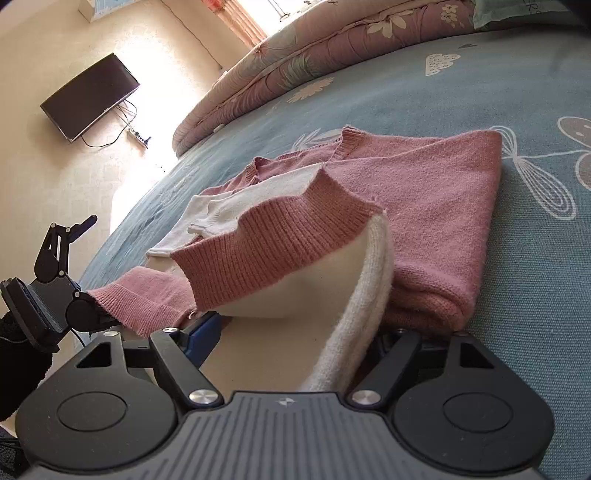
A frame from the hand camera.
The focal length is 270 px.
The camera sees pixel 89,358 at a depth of 0.06 meters.
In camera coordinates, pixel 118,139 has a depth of 1.64 meters.
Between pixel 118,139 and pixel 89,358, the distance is 2.16 meters.
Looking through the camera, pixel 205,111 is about 1.16 meters away.
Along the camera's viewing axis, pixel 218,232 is 0.32 meters out.
